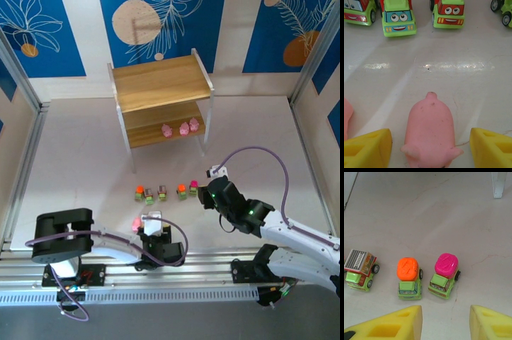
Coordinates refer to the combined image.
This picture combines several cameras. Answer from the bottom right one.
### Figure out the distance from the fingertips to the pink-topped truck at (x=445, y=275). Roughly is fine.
11 cm

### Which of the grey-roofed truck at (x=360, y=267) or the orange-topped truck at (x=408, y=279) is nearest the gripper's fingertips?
The orange-topped truck

